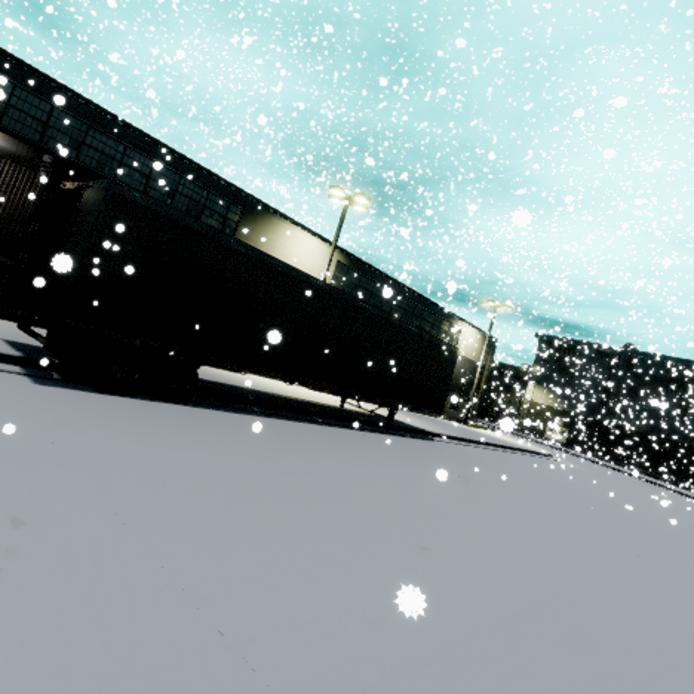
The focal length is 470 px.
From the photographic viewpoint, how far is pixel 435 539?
6.91 m

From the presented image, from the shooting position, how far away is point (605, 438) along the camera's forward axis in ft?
233

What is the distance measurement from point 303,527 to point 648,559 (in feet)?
27.3

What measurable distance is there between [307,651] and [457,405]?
38.9 meters

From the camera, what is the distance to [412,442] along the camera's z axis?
17.3m

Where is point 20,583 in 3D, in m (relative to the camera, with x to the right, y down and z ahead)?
(-2.06, 1.47, 3.01)

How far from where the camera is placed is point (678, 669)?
17.5ft

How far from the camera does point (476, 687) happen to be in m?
3.71

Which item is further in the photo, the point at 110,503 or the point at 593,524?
the point at 593,524

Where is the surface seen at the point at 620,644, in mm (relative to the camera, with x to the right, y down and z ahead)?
(2791, 3023, 5460)

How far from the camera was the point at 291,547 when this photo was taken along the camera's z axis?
4.96m

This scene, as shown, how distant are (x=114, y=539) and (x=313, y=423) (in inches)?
404

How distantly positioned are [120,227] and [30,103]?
11090 mm

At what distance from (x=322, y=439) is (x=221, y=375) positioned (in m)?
5.96

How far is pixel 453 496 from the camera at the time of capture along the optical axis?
33.7 ft

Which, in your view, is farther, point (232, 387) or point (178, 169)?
point (178, 169)

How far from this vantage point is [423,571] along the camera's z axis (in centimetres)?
554

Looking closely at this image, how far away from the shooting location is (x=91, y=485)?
4761 mm

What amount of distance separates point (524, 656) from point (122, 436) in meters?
5.37

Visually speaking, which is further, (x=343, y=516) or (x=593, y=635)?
(x=343, y=516)

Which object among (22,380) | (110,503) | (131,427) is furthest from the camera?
(22,380)

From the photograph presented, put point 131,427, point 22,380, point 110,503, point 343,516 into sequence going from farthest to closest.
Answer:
point 22,380
point 131,427
point 343,516
point 110,503

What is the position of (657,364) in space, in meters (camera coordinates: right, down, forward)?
(42.34, 1.90, 68.85)
